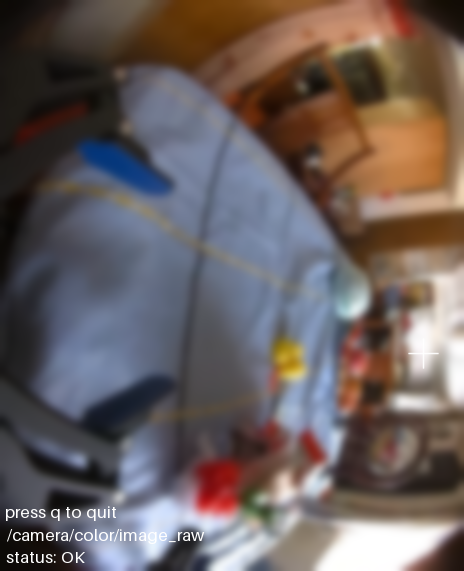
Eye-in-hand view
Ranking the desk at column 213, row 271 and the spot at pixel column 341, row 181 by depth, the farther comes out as the spot at pixel column 341, row 181.
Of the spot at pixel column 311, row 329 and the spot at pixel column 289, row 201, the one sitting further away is the spot at pixel column 311, row 329.
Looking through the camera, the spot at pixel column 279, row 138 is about 71.1 cm away.
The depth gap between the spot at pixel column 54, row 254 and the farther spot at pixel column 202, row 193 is 10.1 cm.
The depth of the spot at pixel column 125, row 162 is 7.2 cm.
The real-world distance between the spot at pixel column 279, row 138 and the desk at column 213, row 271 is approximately 77.9 cm.
